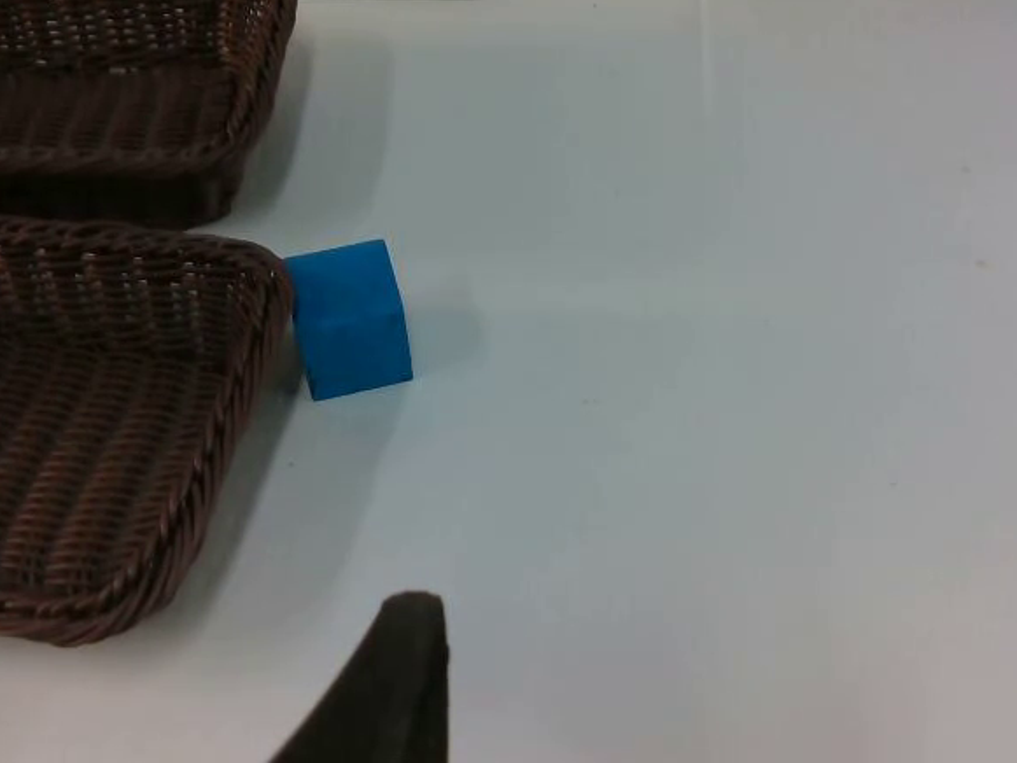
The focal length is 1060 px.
Operator: what is distance of the blue cube to the camera
(Unit: centimeters)
Robot: 46.9 centimeters
Operator: If you measured the blue cube with a tape, what would you get along its longest side? (Unit: centimeters)
Robot: 6.8 centimeters
Operator: How much is the width of the blue cube? (Unit: centimeters)
Robot: 4.8 centimeters
